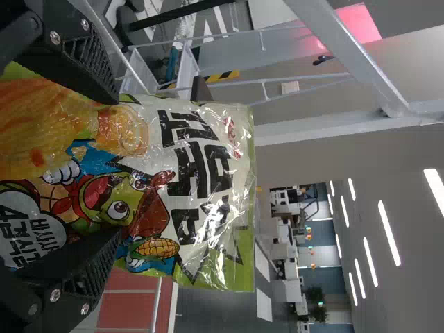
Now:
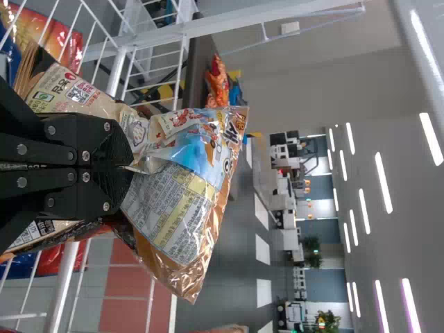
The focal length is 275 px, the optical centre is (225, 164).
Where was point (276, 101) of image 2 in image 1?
[277, 158]
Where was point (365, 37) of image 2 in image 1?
[366, 98]
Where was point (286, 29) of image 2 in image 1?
[286, 88]
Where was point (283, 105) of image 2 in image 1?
[284, 162]
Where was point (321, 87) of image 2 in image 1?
[323, 144]
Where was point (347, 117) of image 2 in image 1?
[351, 173]
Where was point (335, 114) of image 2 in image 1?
[338, 170]
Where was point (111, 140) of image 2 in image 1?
moved
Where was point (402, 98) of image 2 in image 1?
[406, 154]
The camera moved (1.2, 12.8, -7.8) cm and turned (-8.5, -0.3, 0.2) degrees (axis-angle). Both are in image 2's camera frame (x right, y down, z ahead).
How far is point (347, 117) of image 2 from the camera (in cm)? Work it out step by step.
In image 1: (351, 173)
Lens distortion: small
Without the rotation = (351, 173) rotated by (8.5, 0.3, -0.2) degrees = (354, 132)
Disparity in y = 132 − 117 = 15 px
Pixels from centre = 132 − 164 = -32 px
Depth = (focal length × move down − pixels from centre × move ahead) ÷ disparity = (275 × 12.8 − (-32) × (-7.8)) ÷ 15 = (3520 − 249.6) ÷ 15 = 3270.4 ÷ 15 = 218.0 cm
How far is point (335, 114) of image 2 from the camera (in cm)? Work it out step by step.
In image 1: (338, 170)
Lens distortion: small
Without the rotation = (338, 170) rotated by (8.5, 0.3, -0.2) degrees = (341, 129)
Disparity in y = 129 − 114 = 15 px
Pixels from centre = 129 − 164 = -35 px
Depth = (focal length × move down − pixels from centre × move ahead) ÷ disparity = (275 × 12.8 − (-35) × (-7.8)) ÷ 15 = (3520 − 273) ÷ 15 = 3247 ÷ 15 = 216.5 cm
